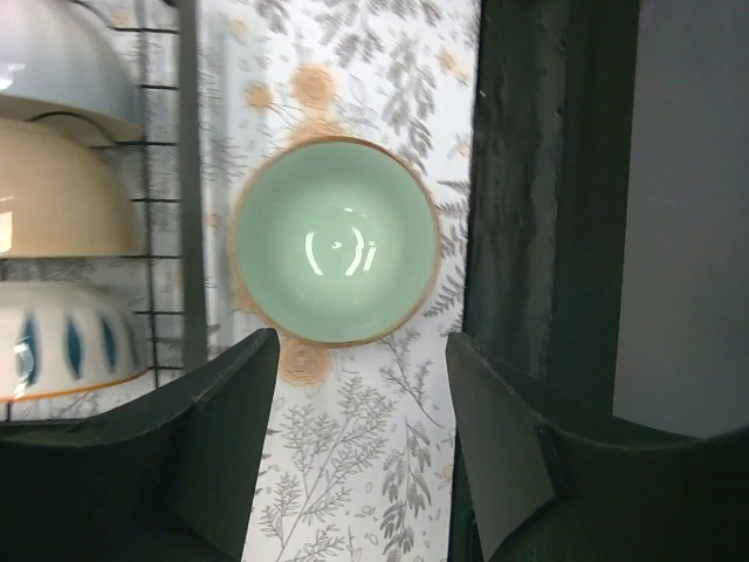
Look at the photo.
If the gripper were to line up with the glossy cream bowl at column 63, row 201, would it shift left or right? Left
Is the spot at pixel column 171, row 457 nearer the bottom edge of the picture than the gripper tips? Yes
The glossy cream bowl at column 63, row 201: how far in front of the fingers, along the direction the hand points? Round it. Approximately 0.08 m
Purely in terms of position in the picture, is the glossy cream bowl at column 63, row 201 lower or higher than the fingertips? Higher
